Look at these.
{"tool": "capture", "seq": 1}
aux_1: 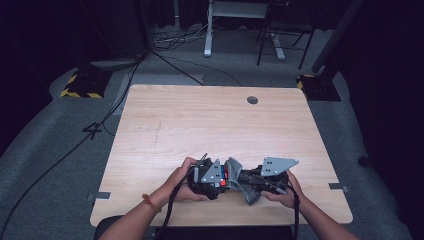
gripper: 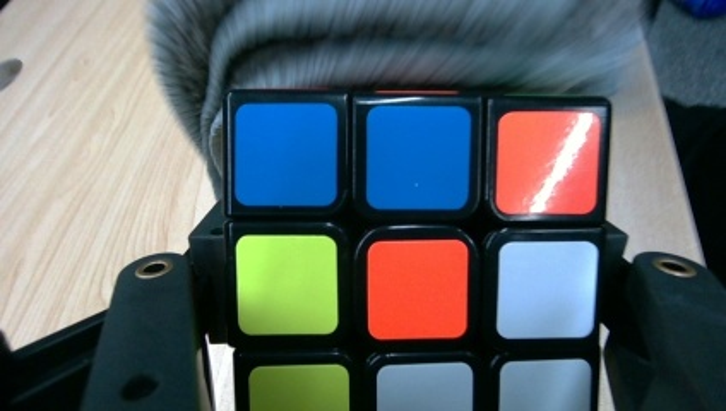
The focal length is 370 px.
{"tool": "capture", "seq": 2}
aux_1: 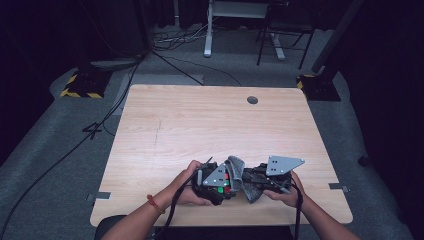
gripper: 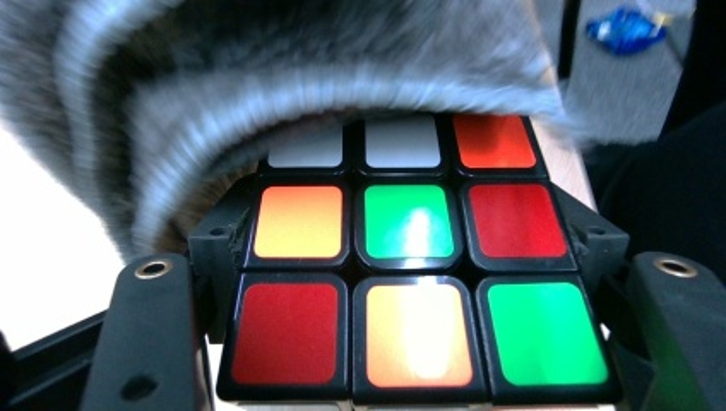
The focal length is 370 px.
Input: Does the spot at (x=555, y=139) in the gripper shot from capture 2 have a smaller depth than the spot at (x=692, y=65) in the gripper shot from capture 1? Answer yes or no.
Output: Yes
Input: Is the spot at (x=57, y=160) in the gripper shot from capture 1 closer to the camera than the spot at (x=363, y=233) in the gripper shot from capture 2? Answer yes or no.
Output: No
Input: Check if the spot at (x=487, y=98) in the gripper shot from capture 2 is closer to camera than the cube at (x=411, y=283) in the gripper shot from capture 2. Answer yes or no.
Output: No
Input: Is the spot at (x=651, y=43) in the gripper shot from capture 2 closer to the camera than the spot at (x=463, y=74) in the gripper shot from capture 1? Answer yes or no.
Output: No
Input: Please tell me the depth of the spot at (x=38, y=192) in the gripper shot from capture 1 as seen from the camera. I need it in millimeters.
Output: Approx. 254 mm
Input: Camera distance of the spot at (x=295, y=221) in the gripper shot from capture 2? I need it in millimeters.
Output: Approx. 78 mm
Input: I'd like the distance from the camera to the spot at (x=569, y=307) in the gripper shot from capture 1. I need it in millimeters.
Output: Approx. 70 mm
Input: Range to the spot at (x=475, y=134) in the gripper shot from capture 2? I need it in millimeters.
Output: Approx. 89 mm
